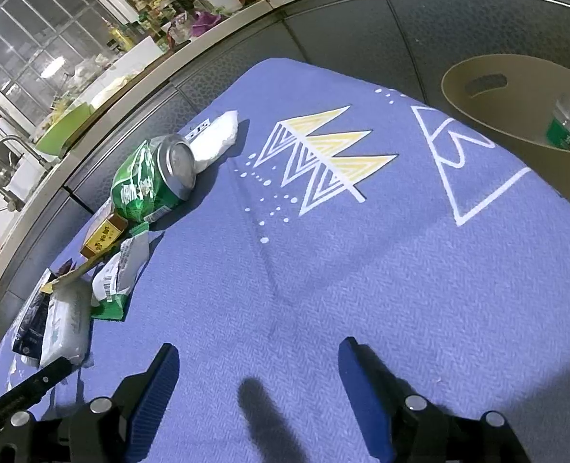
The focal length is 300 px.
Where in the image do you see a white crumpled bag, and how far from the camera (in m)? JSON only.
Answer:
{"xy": [219, 136], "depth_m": 0.287}

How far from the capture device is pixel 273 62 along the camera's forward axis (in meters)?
0.41

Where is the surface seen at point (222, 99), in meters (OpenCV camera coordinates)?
(-0.097, -0.220, 0.442)

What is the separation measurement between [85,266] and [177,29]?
0.90m

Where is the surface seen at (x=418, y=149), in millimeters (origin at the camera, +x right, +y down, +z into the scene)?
(81, -52, 160)

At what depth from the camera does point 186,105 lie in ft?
2.24

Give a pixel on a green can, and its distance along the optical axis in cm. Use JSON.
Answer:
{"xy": [159, 176], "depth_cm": 23.2}

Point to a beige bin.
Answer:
(533, 133)

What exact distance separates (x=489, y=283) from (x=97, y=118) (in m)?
0.78

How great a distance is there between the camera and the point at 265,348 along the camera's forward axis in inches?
5.37

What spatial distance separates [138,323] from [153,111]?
0.62m

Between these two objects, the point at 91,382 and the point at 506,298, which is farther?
the point at 91,382

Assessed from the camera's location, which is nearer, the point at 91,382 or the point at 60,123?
the point at 91,382

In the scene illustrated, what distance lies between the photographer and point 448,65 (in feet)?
1.44

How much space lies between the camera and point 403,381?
9.7 centimetres

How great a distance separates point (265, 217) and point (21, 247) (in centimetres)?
79.5

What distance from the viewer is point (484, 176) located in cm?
12.5

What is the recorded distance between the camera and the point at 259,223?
0.19 m

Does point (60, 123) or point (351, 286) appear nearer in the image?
point (351, 286)

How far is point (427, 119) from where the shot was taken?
16.4cm
